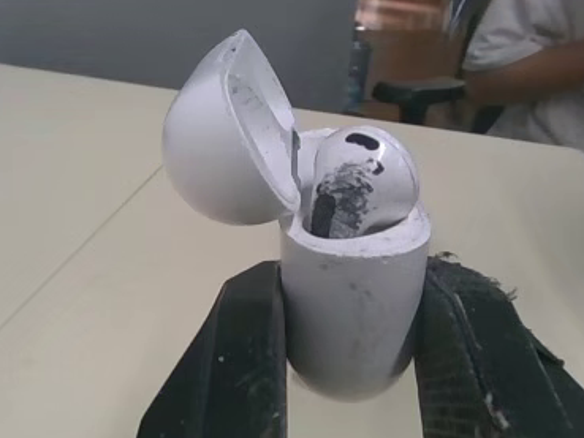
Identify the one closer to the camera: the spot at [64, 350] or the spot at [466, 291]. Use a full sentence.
Depth-wise, of the spot at [64, 350] and the spot at [466, 291], the nearer is the spot at [466, 291].
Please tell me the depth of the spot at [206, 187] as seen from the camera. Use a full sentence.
Looking through the camera, the spot at [206, 187] is about 0.075 meters away.
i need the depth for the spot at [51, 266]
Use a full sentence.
The camera is separated from the spot at [51, 266] by 0.342 meters.
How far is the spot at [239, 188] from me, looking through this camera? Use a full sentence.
The range from the camera to the spot at [239, 188] is 0.074 meters.
